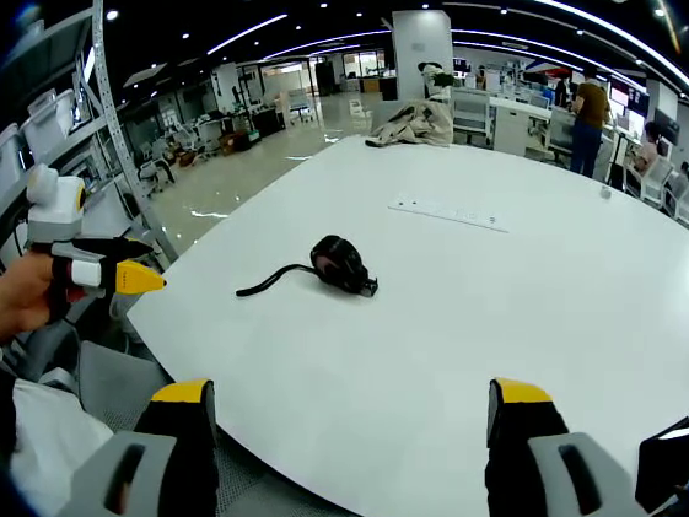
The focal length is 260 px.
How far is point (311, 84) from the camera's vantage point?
5146mm

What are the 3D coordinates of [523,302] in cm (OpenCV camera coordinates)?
(30.1, 7.4, 35.7)

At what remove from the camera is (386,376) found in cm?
31.5

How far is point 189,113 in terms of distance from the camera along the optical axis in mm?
4576

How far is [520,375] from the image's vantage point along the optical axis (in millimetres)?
271

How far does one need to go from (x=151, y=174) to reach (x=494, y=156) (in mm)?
4945

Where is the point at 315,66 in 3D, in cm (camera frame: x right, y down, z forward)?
(-74.7, -458.3, 496.0)

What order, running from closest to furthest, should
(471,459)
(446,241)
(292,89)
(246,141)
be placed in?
1. (471,459)
2. (446,241)
3. (246,141)
4. (292,89)

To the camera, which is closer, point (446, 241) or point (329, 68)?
point (446, 241)

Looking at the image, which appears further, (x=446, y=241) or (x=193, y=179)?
(x=193, y=179)

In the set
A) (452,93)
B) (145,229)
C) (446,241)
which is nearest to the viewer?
(446,241)

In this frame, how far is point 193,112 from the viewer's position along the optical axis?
4.629 metres

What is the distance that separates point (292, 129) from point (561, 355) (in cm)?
549.0

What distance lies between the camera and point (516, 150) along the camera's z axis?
7.784 ft

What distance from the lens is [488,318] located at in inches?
13.83

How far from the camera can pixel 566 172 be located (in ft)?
2.377

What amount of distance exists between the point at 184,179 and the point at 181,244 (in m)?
2.368

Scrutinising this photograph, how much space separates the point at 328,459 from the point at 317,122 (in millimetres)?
5551

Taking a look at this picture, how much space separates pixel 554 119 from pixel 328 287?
11.143 feet

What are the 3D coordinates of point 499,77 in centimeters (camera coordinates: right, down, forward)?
(307.0, -367.5, 359.0)

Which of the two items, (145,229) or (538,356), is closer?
(538,356)

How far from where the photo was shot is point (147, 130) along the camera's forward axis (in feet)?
12.890

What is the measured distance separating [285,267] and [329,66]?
21.364ft
